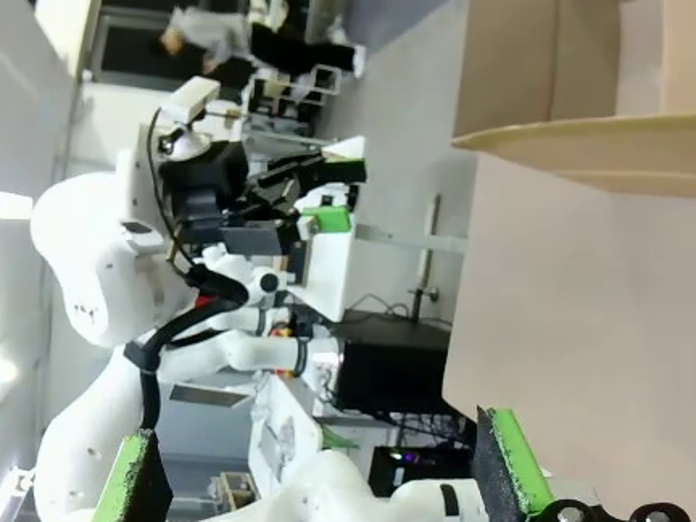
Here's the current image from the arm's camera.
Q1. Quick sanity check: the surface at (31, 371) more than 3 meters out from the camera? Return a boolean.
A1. True

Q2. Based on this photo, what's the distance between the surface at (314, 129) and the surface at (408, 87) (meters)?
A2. 1.713 meters.

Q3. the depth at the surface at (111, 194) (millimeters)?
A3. 521 millimeters.

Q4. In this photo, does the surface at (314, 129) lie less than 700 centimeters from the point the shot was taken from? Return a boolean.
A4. True

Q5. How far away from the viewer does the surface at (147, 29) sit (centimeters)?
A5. 512.8 centimeters.

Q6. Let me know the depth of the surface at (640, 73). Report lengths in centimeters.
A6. 62.1 centimeters.

